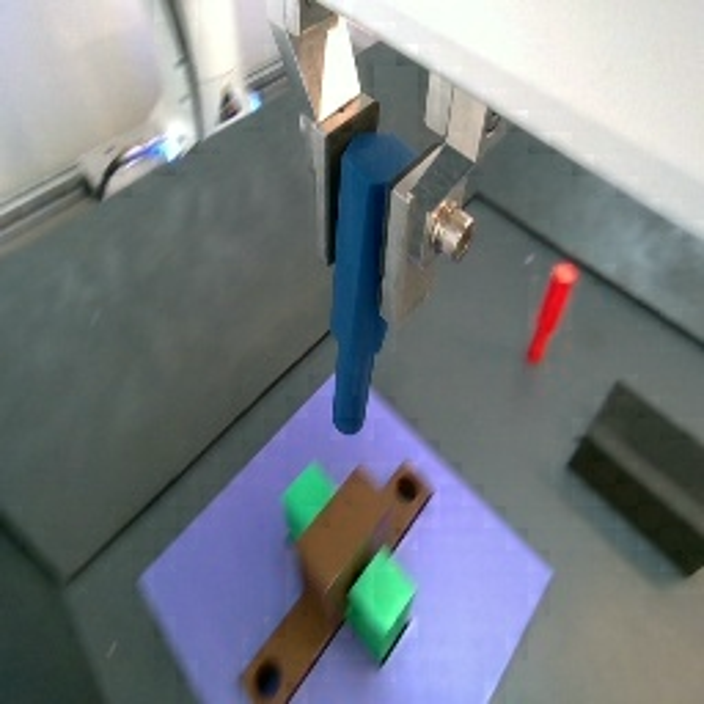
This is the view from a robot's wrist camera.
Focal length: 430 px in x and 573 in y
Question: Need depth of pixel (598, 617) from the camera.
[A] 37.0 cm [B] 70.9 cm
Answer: [A] 37.0 cm

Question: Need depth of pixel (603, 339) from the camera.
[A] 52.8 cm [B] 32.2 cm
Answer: [A] 52.8 cm

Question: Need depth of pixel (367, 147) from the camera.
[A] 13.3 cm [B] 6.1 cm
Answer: [A] 13.3 cm

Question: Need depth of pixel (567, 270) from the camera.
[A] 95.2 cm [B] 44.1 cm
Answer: [B] 44.1 cm

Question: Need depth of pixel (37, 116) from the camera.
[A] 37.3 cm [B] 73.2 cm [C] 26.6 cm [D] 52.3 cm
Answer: [B] 73.2 cm

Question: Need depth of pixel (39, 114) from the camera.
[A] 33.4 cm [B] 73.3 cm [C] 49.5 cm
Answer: [B] 73.3 cm

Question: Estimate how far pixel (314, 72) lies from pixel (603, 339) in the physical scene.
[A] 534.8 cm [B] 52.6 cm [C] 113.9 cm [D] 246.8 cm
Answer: [B] 52.6 cm

